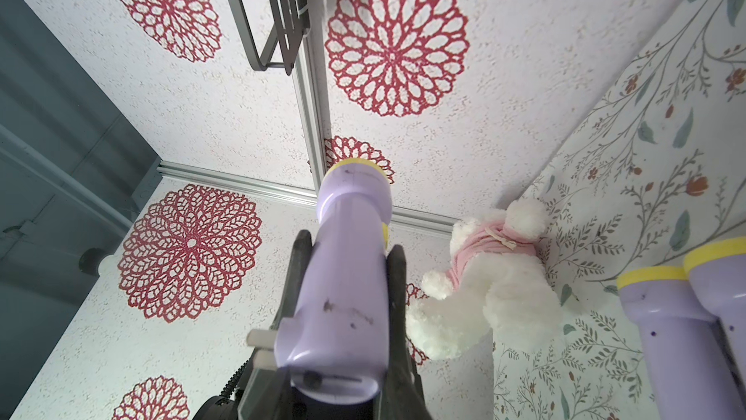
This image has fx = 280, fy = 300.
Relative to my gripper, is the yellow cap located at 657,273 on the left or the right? right
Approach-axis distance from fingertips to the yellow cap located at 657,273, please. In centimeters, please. 10.6
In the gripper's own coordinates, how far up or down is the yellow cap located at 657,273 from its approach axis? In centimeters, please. 3.3 down
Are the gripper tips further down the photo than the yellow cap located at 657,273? yes
